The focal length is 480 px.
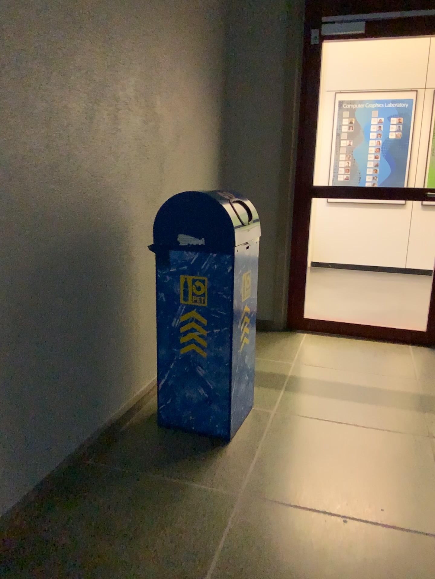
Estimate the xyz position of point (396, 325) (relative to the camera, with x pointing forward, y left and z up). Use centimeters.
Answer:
(366, -137, -32)

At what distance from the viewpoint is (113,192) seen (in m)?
2.07

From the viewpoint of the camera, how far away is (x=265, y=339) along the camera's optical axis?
3.49 metres

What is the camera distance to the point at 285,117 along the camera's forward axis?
3.40m

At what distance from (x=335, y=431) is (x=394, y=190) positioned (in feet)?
6.24

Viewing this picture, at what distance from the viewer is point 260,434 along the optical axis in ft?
7.21

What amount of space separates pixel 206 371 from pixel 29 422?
0.75 metres

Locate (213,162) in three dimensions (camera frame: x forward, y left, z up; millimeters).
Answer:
(3414, 26, 856)

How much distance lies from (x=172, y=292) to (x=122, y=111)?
0.81 metres

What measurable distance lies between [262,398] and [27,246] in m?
1.50

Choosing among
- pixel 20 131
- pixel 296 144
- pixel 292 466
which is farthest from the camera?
pixel 296 144

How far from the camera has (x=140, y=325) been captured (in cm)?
236

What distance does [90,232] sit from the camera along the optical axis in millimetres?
1921

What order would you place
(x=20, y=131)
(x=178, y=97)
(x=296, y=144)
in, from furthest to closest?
(x=296, y=144) → (x=178, y=97) → (x=20, y=131)

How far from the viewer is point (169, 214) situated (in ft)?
6.59

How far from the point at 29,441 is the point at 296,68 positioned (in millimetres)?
2877

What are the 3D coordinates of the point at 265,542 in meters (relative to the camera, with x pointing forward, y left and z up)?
(1.55, -0.16, -0.84)

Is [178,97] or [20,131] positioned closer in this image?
[20,131]

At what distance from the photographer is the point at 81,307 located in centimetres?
191

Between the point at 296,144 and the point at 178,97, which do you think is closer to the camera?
the point at 178,97

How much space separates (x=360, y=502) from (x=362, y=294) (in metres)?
3.08

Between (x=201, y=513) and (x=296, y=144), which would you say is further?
(x=296, y=144)

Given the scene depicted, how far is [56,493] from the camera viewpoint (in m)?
1.75
